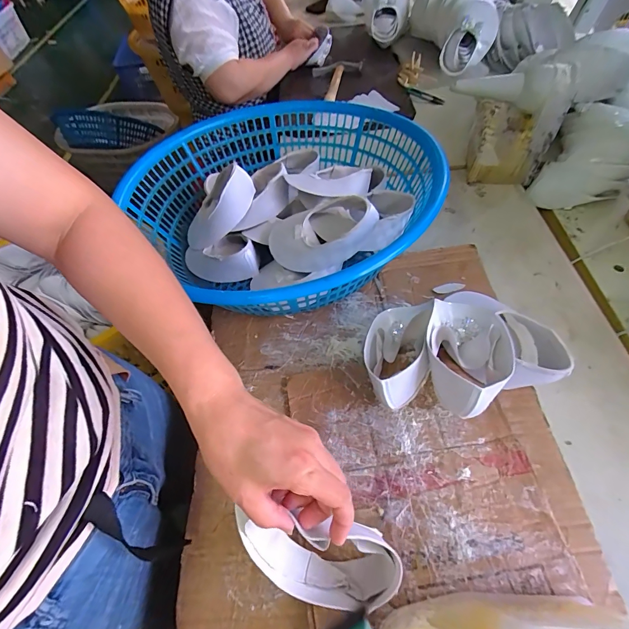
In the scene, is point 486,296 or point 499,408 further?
point 486,296

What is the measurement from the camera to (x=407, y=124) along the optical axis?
624mm

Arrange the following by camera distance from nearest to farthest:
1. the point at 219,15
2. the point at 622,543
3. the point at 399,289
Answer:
the point at 622,543, the point at 399,289, the point at 219,15

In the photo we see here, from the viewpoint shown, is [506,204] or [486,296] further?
[506,204]

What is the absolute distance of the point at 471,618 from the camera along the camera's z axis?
30.3 cm

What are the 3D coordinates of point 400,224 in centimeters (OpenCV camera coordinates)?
(13.4, -14.0, 55.2)

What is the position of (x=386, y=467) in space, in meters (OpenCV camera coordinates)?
(0.084, 0.178, 0.413)

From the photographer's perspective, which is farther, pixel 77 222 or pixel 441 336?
pixel 441 336

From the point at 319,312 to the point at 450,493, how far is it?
0.29 metres

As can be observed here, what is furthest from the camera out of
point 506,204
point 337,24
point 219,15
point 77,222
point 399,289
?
point 337,24

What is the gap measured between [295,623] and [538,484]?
294mm

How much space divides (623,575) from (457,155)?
91.0 cm

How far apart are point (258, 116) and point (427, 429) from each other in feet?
2.24

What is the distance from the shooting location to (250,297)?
0.41 metres

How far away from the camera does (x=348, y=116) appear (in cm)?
71.8

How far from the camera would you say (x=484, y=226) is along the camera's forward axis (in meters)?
0.66

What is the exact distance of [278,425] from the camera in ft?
0.86

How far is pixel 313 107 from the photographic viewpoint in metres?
0.73

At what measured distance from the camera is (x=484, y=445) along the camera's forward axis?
1.367 ft

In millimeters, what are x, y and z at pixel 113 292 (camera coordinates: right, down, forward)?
(-160, -18, 283)

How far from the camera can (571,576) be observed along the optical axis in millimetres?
348

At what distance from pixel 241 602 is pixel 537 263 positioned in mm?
632

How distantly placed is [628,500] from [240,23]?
1199 mm
